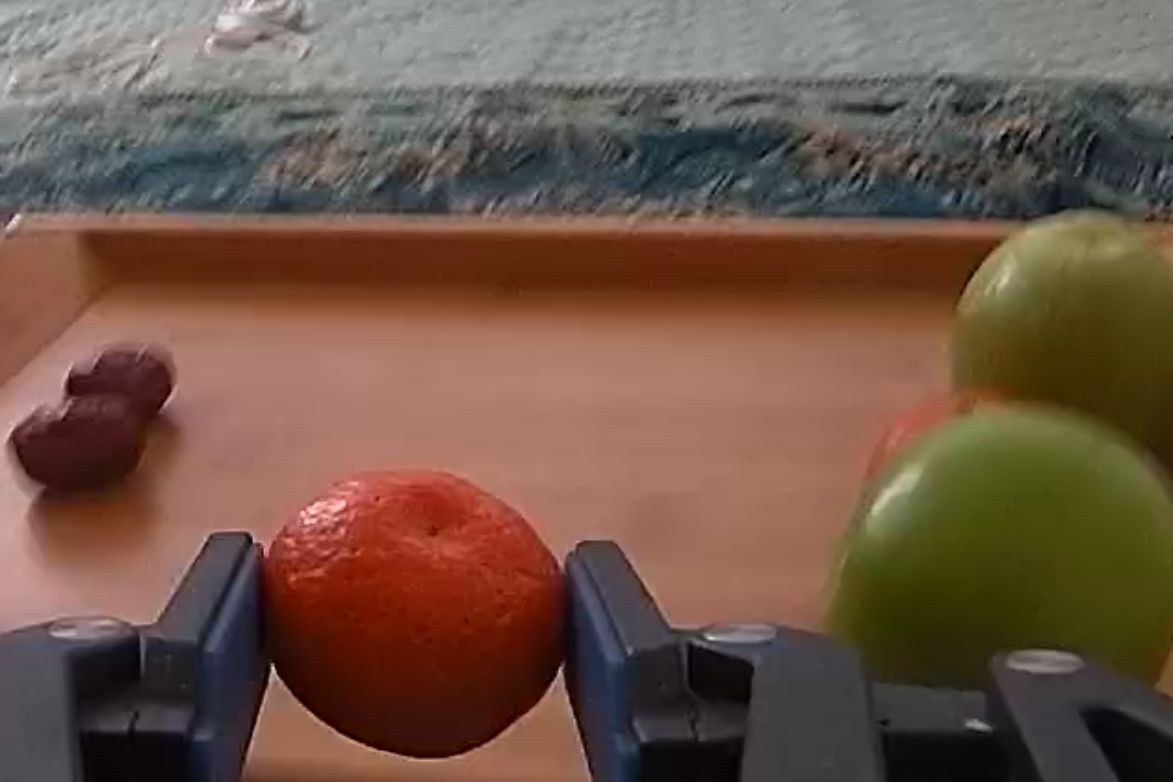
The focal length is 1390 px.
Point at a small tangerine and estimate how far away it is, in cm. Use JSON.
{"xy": [416, 613], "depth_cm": 12.9}
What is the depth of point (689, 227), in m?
0.41
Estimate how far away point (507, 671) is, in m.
0.13
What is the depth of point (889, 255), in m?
0.39
